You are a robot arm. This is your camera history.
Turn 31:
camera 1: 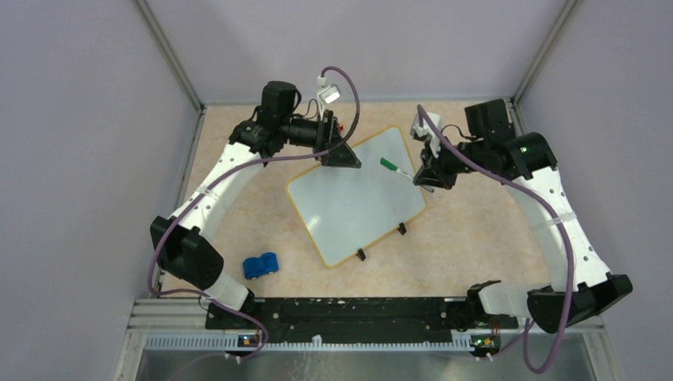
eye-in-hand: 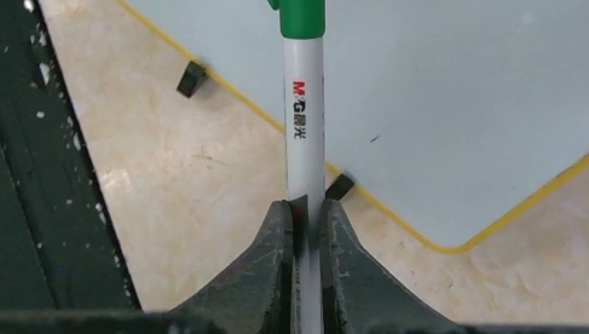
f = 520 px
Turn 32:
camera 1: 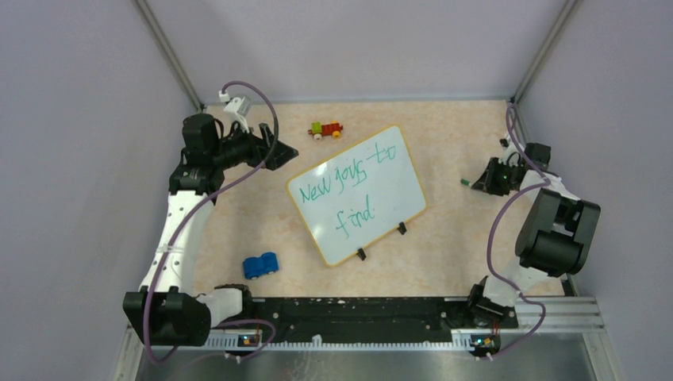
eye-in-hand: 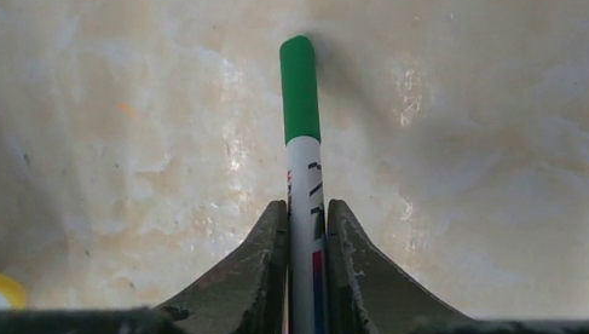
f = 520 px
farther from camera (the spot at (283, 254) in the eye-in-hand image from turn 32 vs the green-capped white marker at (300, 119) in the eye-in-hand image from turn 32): green-capped white marker at (300, 119) in the eye-in-hand image from turn 32
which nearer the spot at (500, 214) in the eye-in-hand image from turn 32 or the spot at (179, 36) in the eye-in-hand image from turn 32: spot at (500, 214) in the eye-in-hand image from turn 32
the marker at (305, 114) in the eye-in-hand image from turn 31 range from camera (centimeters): 13
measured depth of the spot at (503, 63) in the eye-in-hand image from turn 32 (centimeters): 15
